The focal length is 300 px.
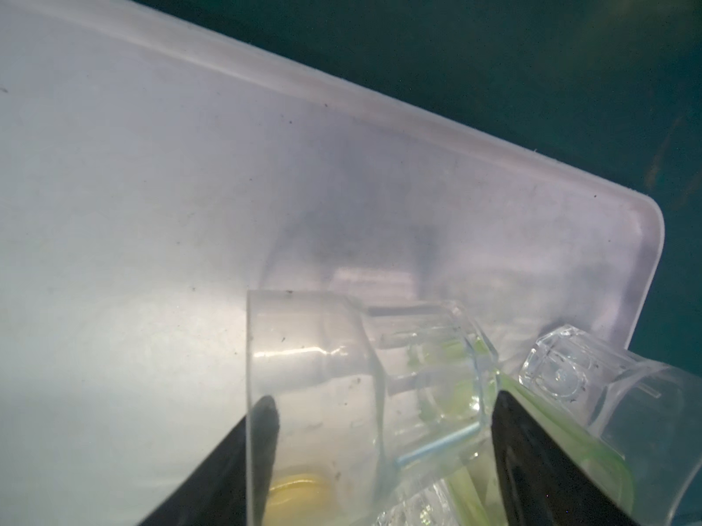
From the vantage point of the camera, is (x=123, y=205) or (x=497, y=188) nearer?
(x=123, y=205)

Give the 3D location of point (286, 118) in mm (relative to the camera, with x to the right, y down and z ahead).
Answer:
(-28, -59, 128)

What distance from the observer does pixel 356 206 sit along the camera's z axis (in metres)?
0.14

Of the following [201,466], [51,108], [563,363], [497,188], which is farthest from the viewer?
[563,363]

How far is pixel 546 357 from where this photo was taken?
0.637 feet

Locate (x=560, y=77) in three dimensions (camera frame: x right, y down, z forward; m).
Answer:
(0.120, -0.099, 0.151)

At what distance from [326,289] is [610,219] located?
0.19m

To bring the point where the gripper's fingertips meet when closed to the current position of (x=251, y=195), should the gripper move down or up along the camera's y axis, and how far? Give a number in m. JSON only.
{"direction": "up", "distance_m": 0.072}

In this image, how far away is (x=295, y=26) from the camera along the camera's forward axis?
0.12 meters

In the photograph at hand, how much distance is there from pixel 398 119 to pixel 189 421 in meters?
0.17

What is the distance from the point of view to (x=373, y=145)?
0.14 metres

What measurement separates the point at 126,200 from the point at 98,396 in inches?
3.27

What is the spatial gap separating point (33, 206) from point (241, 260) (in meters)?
0.07

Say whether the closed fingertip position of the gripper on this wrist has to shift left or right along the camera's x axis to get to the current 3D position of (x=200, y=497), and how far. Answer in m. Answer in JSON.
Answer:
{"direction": "left", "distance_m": 0.038}

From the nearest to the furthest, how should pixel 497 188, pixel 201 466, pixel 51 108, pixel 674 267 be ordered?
pixel 201 466 < pixel 51 108 < pixel 497 188 < pixel 674 267

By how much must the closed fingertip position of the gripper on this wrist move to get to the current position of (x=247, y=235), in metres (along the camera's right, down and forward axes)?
(-0.055, -0.056, 0.041)

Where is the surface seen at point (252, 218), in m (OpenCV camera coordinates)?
(-0.044, -0.020, 0.137)

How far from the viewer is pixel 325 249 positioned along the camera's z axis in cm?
14.8

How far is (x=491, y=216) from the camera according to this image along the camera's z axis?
162 millimetres

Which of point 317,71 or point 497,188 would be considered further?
point 497,188

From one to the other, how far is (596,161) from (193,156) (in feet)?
0.74

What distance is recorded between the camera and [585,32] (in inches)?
5.79

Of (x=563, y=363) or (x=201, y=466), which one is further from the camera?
(x=563, y=363)

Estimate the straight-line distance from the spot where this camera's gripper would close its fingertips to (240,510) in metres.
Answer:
0.04

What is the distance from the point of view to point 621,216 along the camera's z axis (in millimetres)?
183

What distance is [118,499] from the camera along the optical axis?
6.32 inches

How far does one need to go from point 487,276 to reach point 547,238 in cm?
4.7
